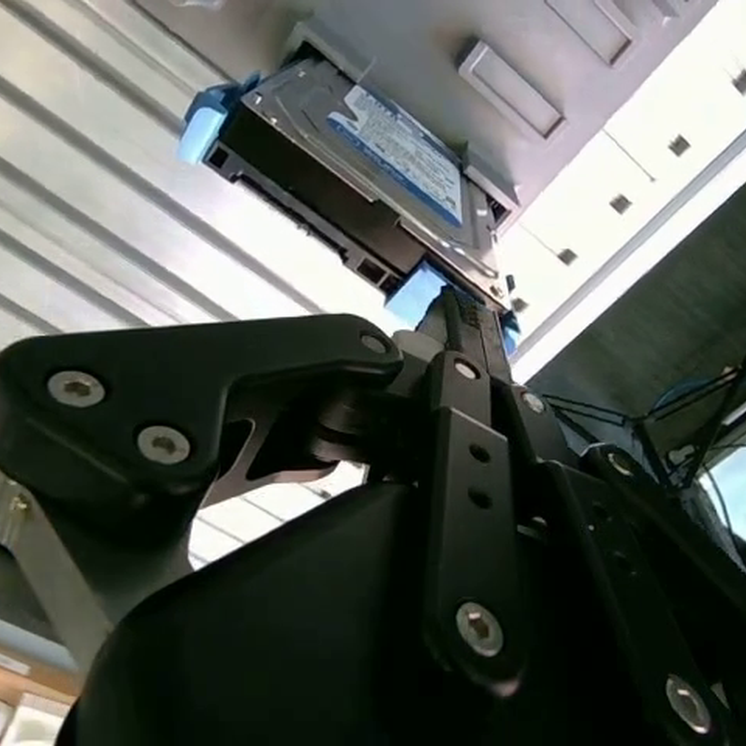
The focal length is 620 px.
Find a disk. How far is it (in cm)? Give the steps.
Position in the image: (370, 146)
Opposite edges: (278, 71), (491, 237)
Size in the image = sqrt((491 - 278)**2 + (237 - 71)**2) = 270 px
Physical size ~ 9.6 cm
Distance = focal length * physical size / size in the image = 620 * 9.6 / 270 = 22.0 cm
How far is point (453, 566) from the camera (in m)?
0.070
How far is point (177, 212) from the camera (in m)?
0.340
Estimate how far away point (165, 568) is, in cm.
7.3
